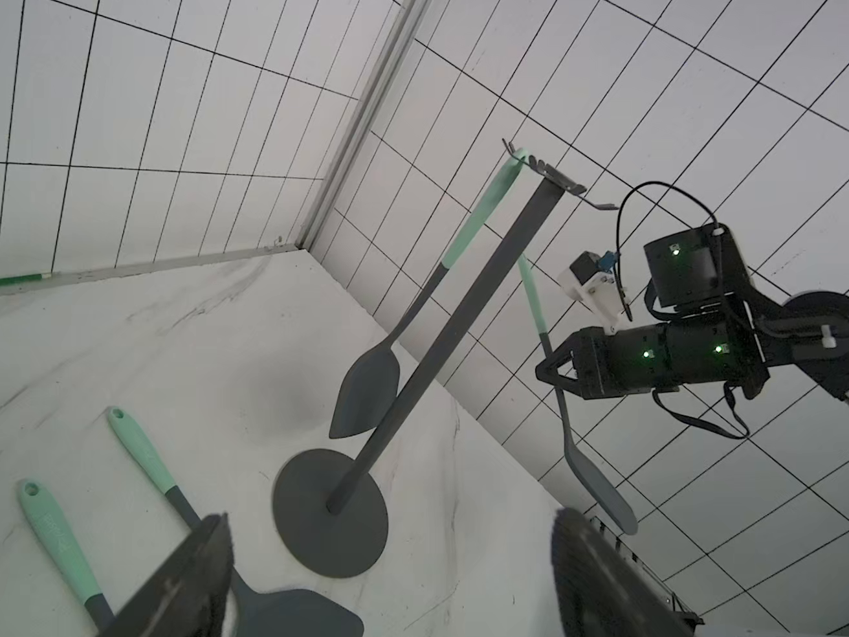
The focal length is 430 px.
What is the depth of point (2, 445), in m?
0.37
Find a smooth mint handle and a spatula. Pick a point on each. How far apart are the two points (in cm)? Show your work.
Smooth mint handle: at (40, 507), depth: about 35.2 cm
Spatula: at (294, 628), depth: about 37.7 cm
Offset in the image plane: about 23.0 cm
Depth offset = 37.7 - 35.2 = 2.5 cm
Distance = sqrt(offset in the image plane^2 + depth offset^2) = sqrt(23.0^2 + 2.5^2) = 23.1 cm
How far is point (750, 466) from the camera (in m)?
0.59
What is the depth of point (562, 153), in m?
0.66
